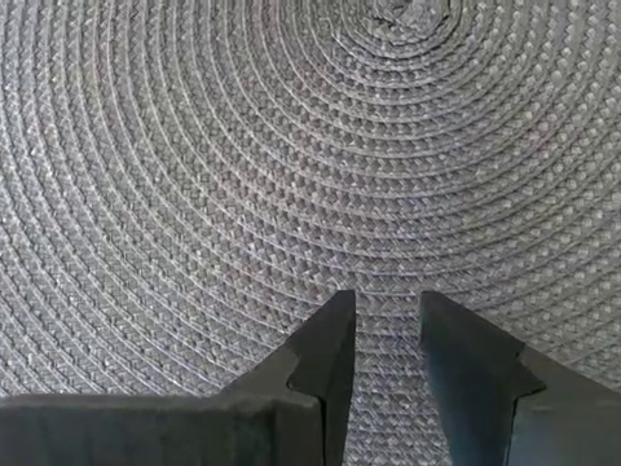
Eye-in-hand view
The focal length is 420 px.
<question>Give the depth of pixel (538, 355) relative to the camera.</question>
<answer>0.067m</answer>
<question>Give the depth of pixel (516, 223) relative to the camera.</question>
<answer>0.112m</answer>
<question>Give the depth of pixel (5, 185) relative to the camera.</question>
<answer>0.138m</answer>
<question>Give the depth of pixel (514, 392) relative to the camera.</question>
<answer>0.057m</answer>
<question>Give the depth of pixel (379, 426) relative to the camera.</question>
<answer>0.114m</answer>
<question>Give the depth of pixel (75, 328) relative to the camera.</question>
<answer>0.131m</answer>
